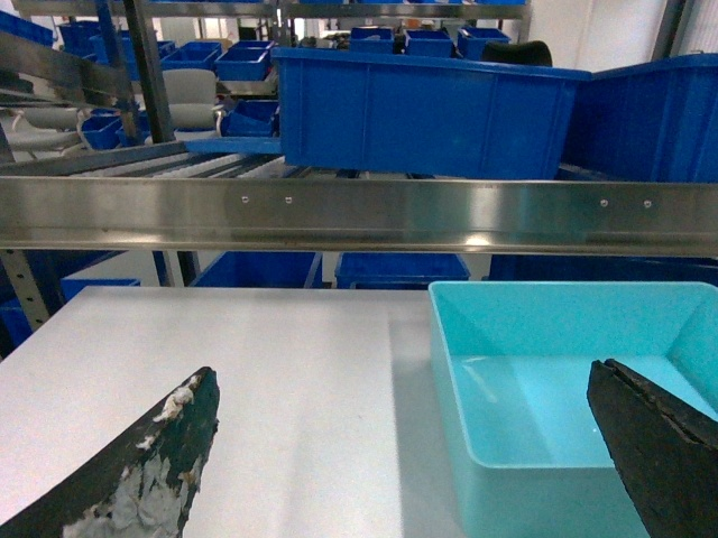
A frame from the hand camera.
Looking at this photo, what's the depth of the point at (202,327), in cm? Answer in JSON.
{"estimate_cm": 60.6}
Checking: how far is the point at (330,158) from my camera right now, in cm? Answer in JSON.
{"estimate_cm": 73.7}
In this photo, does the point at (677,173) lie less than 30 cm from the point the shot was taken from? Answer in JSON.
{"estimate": false}
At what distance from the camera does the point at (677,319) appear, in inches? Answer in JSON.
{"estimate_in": 20.5}
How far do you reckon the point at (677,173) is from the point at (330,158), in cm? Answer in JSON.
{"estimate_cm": 49.1}
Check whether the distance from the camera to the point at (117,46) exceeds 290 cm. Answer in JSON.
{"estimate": false}
